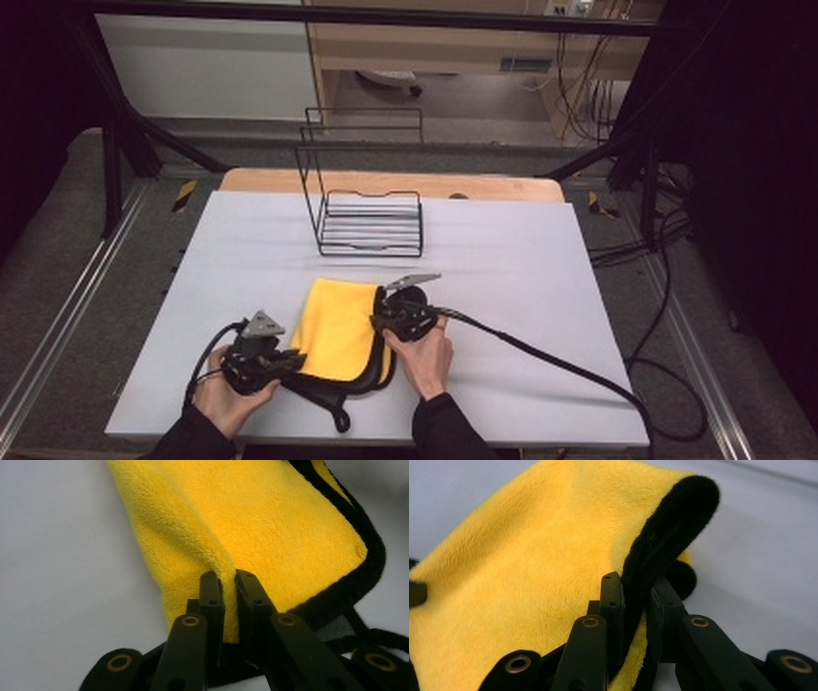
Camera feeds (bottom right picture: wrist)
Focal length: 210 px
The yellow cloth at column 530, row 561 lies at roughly 12.7cm from the camera.
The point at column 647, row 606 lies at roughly 8.6cm from the camera.
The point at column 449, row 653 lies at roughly 10.9cm from the camera.
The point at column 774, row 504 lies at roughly 12.9cm from the camera.
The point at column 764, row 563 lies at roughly 11.6cm from the camera.
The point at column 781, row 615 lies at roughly 10.3cm from the camera.
